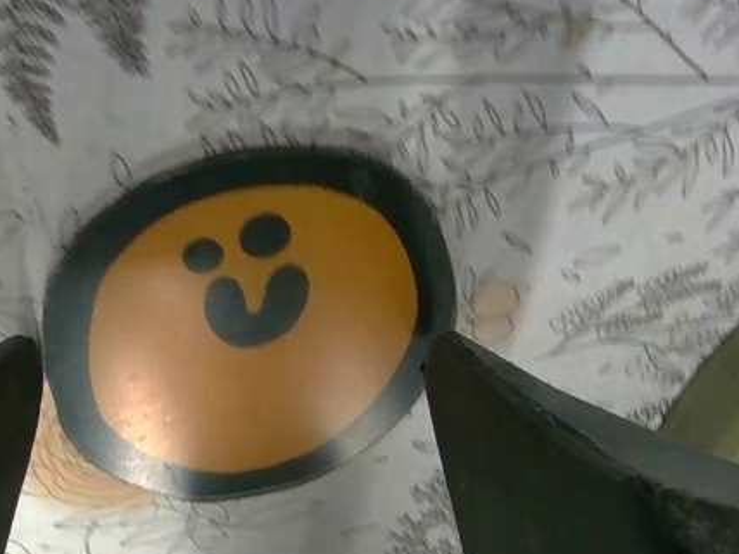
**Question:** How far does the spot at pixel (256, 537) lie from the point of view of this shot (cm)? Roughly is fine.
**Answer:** 19 cm

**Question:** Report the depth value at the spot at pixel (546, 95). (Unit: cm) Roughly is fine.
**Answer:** 14 cm

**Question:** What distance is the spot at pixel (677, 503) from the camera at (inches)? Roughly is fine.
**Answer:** 3 in

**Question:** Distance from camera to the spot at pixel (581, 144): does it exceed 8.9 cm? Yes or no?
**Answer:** Yes

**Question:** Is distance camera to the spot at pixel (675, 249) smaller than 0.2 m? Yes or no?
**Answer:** Yes

